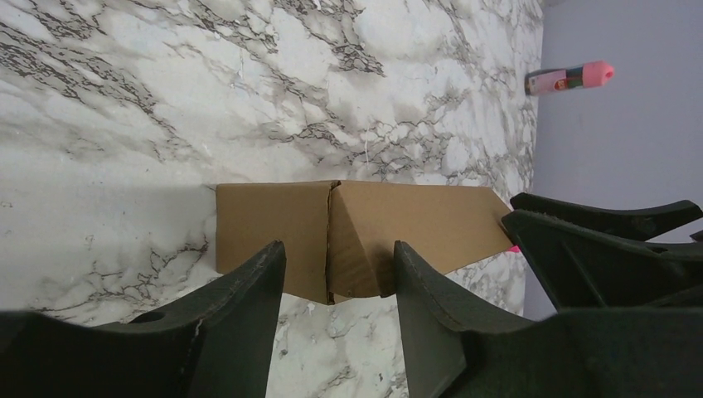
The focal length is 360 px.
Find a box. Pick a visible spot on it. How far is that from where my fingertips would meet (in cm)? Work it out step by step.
Where the fingertips would meet: pixel (337, 248), depth ≈ 14.9 cm
Box: pixel (337, 221), depth ≈ 15.2 cm
Ahead = object depth - fingertip depth = 15.2 - 14.9 = 0.3 cm
Right of the fingertips ≈ 0.0 cm
Down from the fingertips ≈ -1.1 cm
Total distance = √(ahead² + right² + down²) = √(0.3² + 0.0² + (-1.1)²) = 1.1 cm
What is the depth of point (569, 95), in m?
0.743
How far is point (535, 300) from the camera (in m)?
0.746
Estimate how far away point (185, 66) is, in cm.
18.8
